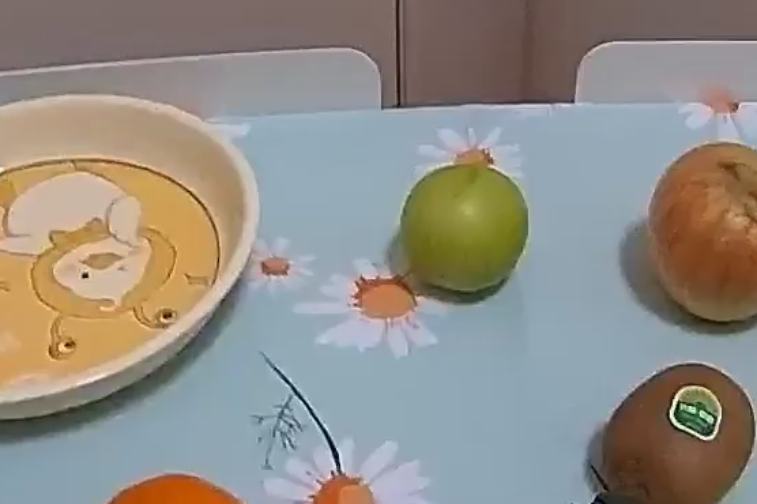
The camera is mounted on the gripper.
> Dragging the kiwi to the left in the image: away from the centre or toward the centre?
Toward the centre.
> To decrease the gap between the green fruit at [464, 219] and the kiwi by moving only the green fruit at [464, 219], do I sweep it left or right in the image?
Right.
